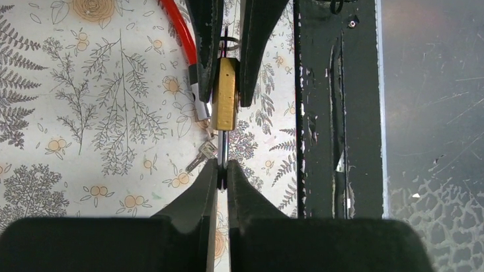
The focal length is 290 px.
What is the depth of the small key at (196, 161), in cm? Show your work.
Real size ≈ 4.4 cm
Edge pixels: (186, 172), (214, 144)
Apparent size = √((214 − 186)² + (172 − 144)²) = 40 px
Depth = focal length × real size / apparent size = 290 × 4.4 / 40 = 31.9 cm
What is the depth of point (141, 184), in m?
0.303
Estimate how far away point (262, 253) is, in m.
0.036
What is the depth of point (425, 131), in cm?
40.7
